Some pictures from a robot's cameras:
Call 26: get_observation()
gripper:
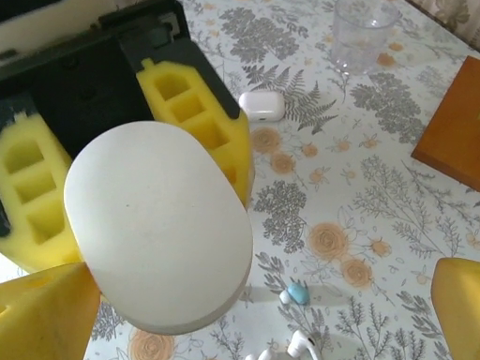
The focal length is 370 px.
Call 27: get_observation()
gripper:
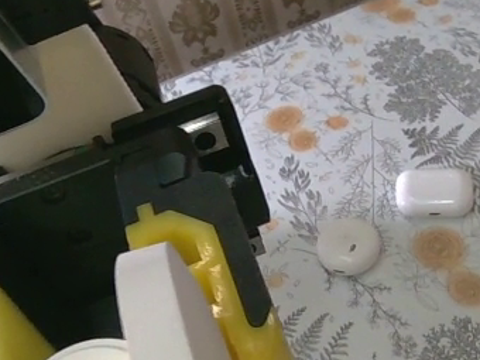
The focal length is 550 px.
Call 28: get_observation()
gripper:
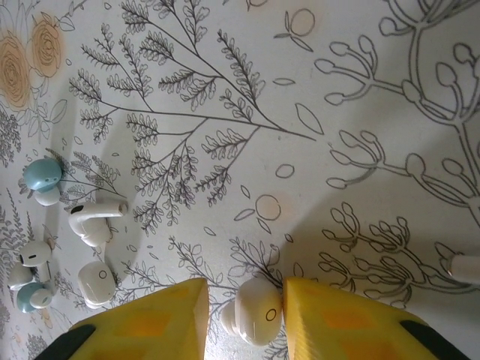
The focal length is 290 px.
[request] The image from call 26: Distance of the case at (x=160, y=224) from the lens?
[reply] 89 millimeters
